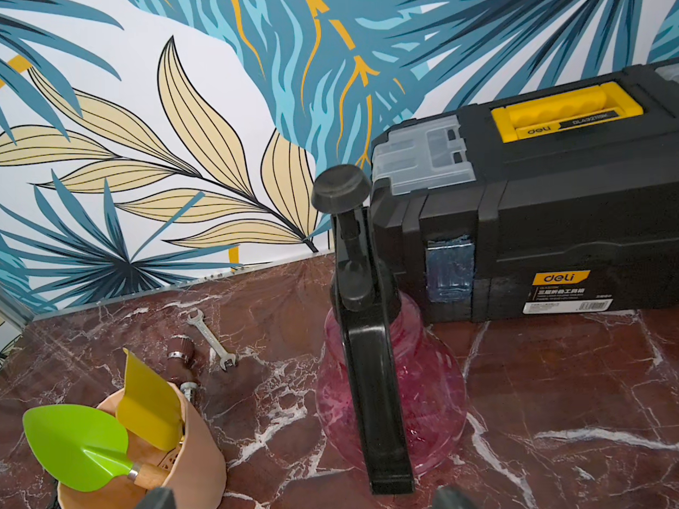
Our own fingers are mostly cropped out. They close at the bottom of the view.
Prompt: you're the gripper. is the yellow scoop at (148,407) less than 500 millimetres from your fingertips? Return a boolean.
Response: true

